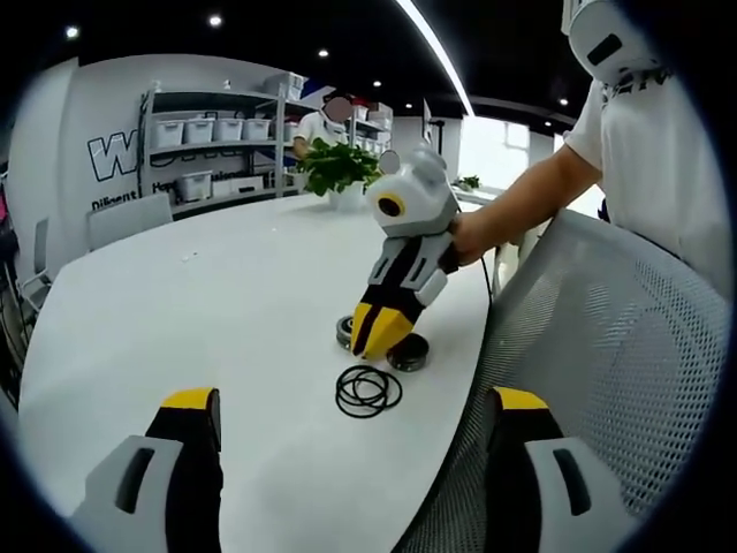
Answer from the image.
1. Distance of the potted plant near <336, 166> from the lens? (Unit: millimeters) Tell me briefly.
The range from the camera to the potted plant near <336, 166> is 835mm.
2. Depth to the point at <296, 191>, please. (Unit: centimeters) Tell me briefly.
The camera sees the point at <296, 191> at a depth of 255.1cm.
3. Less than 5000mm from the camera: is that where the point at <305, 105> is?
Yes.
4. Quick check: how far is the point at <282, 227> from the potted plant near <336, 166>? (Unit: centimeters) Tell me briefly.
Measured in 3D, the distance from the point at <282, 227> to the potted plant near <336, 166> is 32.6cm.
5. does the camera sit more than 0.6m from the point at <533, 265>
No.
